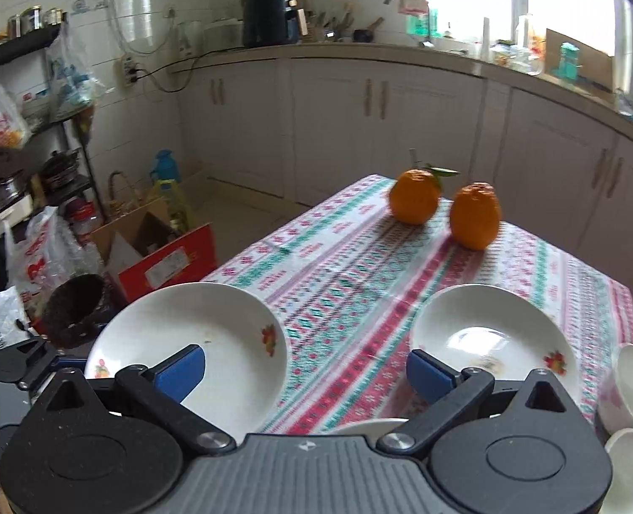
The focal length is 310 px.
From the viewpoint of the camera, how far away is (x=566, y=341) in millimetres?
235

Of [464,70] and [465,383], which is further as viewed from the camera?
[464,70]

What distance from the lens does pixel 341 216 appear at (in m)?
0.465

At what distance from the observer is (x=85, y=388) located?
0.208 feet

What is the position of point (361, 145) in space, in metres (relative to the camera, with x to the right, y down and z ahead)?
(0.172, -0.429, 1.143)

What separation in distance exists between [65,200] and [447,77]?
1541 millimetres

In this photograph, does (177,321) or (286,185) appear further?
(286,185)

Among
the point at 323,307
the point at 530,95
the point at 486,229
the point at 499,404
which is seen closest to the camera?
the point at 499,404

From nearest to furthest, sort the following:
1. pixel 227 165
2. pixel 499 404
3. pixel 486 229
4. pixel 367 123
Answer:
pixel 499 404
pixel 486 229
pixel 367 123
pixel 227 165

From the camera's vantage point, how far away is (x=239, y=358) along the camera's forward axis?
0.262 meters

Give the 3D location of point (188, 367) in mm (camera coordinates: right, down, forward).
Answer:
(-51, 44, 112)

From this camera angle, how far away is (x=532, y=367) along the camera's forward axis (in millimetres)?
246

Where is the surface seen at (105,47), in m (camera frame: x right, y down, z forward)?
(-1.067, -1.112, 1.060)

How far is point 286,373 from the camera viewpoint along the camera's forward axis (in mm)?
219

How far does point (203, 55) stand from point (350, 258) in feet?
4.892

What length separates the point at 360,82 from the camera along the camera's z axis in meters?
0.998

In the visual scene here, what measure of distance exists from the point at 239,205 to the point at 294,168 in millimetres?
465

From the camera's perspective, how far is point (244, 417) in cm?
21.0

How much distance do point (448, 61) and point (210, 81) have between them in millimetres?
1157

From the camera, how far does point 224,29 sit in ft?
4.033

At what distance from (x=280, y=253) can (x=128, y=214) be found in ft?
2.620

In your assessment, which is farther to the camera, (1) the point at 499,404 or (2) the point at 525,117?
(2) the point at 525,117

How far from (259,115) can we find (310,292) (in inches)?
48.86
